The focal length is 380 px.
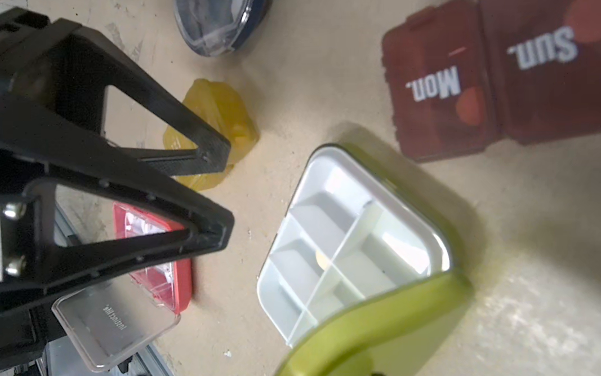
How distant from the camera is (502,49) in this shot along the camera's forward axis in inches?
4.01

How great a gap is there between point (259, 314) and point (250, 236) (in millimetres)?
45

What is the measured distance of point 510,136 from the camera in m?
0.10

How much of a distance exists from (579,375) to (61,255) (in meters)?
0.17

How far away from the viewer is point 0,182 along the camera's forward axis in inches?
3.80

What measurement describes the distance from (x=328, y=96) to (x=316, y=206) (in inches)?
1.87

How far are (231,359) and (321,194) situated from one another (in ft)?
0.48

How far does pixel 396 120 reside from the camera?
12.4cm

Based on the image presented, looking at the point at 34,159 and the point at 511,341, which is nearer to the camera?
the point at 34,159

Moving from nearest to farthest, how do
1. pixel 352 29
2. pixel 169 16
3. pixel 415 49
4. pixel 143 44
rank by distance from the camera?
1. pixel 415 49
2. pixel 352 29
3. pixel 169 16
4. pixel 143 44

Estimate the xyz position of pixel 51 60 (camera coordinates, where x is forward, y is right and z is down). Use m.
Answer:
(0.132, -0.093, -0.045)

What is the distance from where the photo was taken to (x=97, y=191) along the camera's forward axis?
0.364ft

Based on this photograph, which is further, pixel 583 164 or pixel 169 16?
pixel 169 16

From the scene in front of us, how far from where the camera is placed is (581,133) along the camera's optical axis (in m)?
0.10

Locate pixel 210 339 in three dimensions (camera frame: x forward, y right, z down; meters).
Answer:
(0.275, -0.067, 0.104)

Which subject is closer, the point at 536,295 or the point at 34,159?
the point at 34,159

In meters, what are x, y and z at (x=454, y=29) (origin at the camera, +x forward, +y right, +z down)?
(0.108, 0.041, -0.040)

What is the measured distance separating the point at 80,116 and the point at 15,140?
0.244ft

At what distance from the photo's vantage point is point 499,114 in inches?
4.13

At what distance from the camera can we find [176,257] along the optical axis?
0.14 m

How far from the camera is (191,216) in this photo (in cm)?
13.6

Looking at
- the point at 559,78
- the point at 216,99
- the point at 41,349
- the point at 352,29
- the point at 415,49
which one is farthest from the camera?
the point at 41,349
